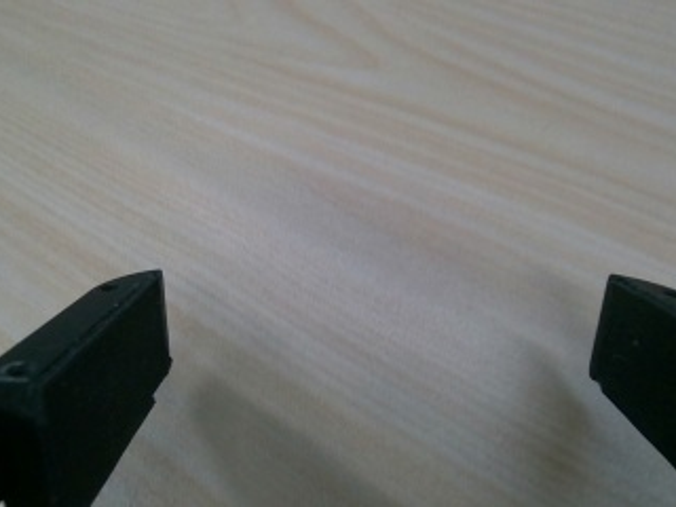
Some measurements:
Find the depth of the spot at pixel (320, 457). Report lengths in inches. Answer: Estimated at 3.8 in.
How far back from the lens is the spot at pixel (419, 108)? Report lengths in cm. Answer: 14.6 cm.
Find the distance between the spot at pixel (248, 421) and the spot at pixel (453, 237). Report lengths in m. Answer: Looks like 0.069 m.
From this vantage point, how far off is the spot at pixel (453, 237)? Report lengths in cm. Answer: Depth: 12.3 cm.
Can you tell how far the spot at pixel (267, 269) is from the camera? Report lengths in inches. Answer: I'd say 4.7 in.
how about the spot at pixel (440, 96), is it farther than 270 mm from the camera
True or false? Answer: false
